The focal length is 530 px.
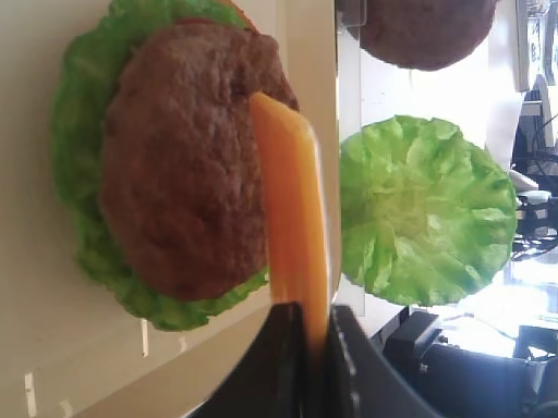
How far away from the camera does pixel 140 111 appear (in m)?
0.146

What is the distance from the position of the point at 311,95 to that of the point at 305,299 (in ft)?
0.623

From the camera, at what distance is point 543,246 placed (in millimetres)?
1387

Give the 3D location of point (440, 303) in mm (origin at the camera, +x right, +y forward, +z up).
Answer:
(99, 322, -58)

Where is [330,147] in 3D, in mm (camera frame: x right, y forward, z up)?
(27, 278, 32)

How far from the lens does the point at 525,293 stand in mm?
4134

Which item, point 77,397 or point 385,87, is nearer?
point 77,397

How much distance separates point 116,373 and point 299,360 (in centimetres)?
12.1

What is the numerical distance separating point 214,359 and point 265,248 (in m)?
0.067

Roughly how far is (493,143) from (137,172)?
0.957m

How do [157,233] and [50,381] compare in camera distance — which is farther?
[50,381]

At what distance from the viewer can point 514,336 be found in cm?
339.4

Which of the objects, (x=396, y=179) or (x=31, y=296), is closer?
(x=31, y=296)

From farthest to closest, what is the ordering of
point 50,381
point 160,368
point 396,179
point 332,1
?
point 396,179, point 332,1, point 160,368, point 50,381

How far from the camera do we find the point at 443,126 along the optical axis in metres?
0.300

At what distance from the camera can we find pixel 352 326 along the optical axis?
0.104 metres

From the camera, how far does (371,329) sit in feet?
1.320

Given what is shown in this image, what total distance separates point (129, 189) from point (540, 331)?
3.703 metres

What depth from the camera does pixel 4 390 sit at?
165mm

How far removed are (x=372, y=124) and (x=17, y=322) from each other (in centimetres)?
21.9

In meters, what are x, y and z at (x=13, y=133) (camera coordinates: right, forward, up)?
(-0.078, 0.163, 0.022)

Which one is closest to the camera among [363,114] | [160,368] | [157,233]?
[157,233]

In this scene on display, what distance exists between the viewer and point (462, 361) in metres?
0.472
